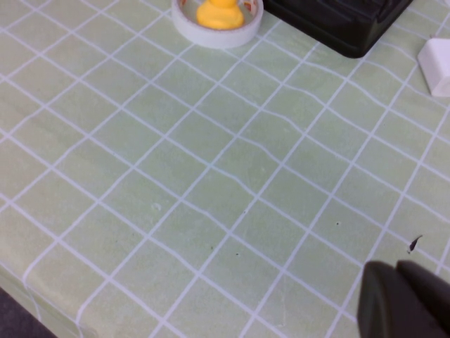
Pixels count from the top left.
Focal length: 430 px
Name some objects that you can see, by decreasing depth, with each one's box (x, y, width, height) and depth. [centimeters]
- yellow rubber duck: [196, 0, 48, 30]; 41.8 cm
- black plastic tray: [264, 0, 149, 58]; 41.6 cm
- white plastic box: [418, 38, 32, 59]; 41.4 cm
- white tape roll: [172, 0, 92, 49]; 41.3 cm

